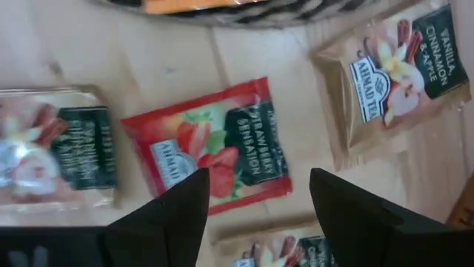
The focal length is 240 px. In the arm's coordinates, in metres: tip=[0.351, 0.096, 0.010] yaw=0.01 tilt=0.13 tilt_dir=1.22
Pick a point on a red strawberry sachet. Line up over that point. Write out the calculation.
Red strawberry sachet: pixel (212, 132)
Spot straight below the gripper: (255, 159)
Offset right in the picture ≈ -0.022 m
Offset up in the picture ≈ 0.015 m
Picture right, in the arm's axes = (cos(yaw), sin(yaw)) = (cos(0.01), sin(0.01)) = (1.000, 0.010)
Picture up, in the arm's axes = (-sin(yaw), cos(yaw)) = (-0.010, 1.000)
Move = offset right × picture right + offset up × picture up = -0.022 × (1.000, 0.010) + 0.015 × (-0.010, 1.000) = (-0.022, 0.015) m
Target = tip + move = (0.351, 0.096) + (-0.022, 0.015) = (0.329, 0.111) m
Length of the move = √((-0.022)² + 0.015²) = 0.027 m
Lined up before the move (within 0.02 m)? 0.027 ≥ 0.02, so no
